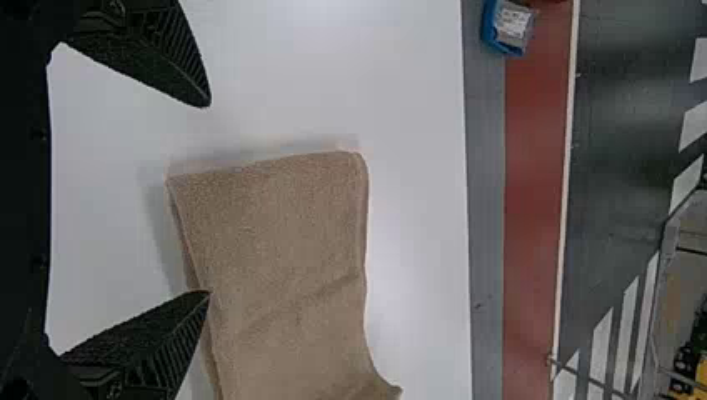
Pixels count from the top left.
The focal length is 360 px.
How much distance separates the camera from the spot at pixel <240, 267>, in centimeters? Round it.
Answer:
~30 cm
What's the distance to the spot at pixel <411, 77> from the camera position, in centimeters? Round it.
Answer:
~41 cm
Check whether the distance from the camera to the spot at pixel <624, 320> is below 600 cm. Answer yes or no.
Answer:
yes
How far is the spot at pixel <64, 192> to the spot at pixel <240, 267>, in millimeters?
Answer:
~131 mm
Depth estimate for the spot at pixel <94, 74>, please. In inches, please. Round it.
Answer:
~9 in
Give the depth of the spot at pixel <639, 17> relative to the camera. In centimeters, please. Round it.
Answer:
~319 cm
